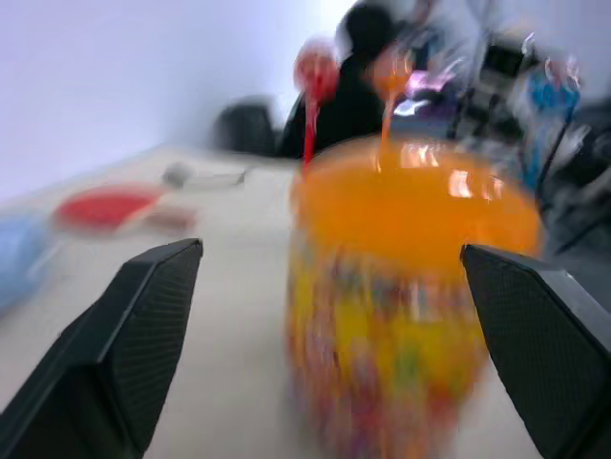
please estimate depth for the point at (504, 340) Close to 8.1 centimetres.
Measure the straight-line distance from the point at (177, 351) to the point at (504, 340). The distance is about 7.2 centimetres.
camera to the point at (173, 258) distance pls 8.2 centimetres or so.
From where this photo was taken, how far away is the point at (526, 350)? Its depth is about 7.2 centimetres.
Measure the point at (555, 275) to the point at (526, 350), straight line. Approximately 1.6 centimetres.
